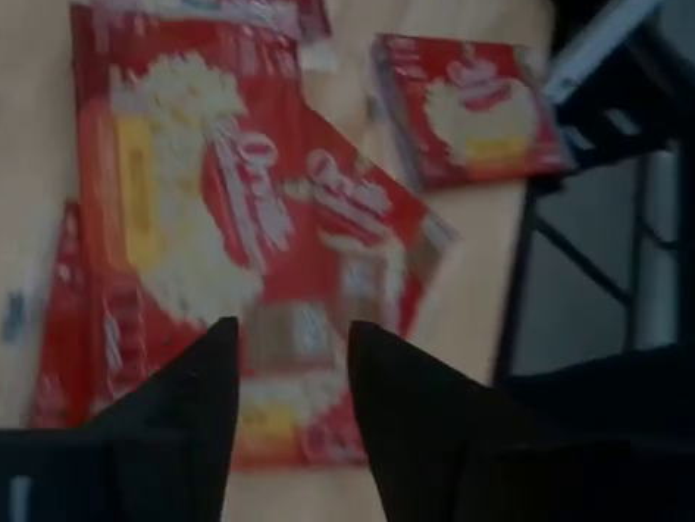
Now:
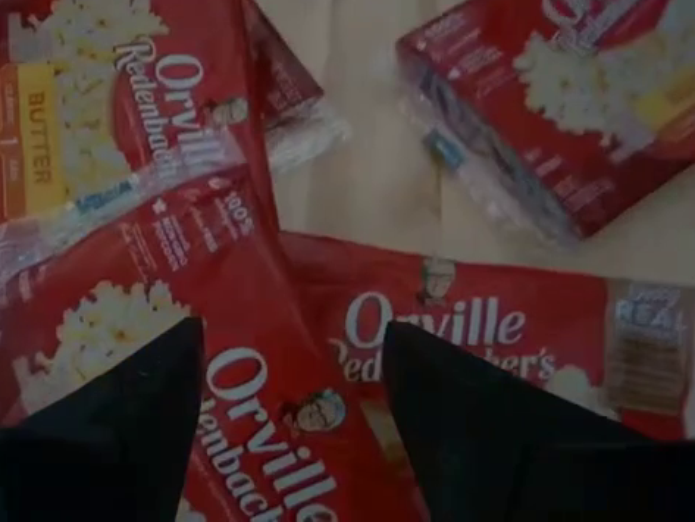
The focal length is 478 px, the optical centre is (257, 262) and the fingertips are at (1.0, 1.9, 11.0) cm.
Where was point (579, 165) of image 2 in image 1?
[434, 154]
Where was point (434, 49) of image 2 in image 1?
[395, 50]
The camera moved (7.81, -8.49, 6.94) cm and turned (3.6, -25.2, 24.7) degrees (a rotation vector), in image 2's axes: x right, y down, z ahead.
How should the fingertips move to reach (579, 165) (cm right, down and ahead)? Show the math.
Match in image 1: (434, 154)
Lens distortion: small
Without the rotation = (434, 154) rotated by (-3.6, 25.2, -24.7) degrees = (644, 25)
Parallax in y = 25 − 165 = -140 px
Pixels from centre = 25 − 262 = -237 px
Depth = (focal length × move down − pixels from centre × move ahead) ÷ parallax = (478 × (-8.49) − (-237) × 6.94) ÷ (-140) = (-4058.22 − (-1644.78)) ÷ (-140) = -2413.44 ÷ (-140) = 17.2 cm
Right of the camera ≈ 11.7 cm
Down from the camera ≈ -3.6 cm
From the fingertips = (right, down, depth) − fingertips = (11.7, -3.6, 17.2) − (1.0, 1.9, 11.0) = (10.7, -5.5, 6.2) cm
Would closing now pinch that exact spot? no
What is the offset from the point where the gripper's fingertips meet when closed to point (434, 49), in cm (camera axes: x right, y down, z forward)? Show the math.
Match in image 1: (395, 50)
Lens distortion: small
Without the rotation = (395, 50) rotated by (-3.6, 25.2, -24.7) degrees = (529, -49)
Parallax in y = -49 − 49 = -98 px
Pixels from centre = -49 − 262 = -311 px
Depth = (focal length × move down − pixels from centre × move ahead) ÷ parallax = (478 × (-8.49) − (-311) × 6.94) ÷ (-98) = (-4058.22 − (-2158.34)) ÷ (-98) = -1899.88 ÷ (-98) = 19.4 cm
Right of the camera ≈ 7.2 cm
Down from the camera ≈ -8.8 cm
From the fingertips = (right, down, depth) − fingertips = (7.2, -8.8, 19.4) − (1.0, 1.9, 11.0) = (6.2, -10.7, 8.4) cm
Would closing now pinch that exact spot? no
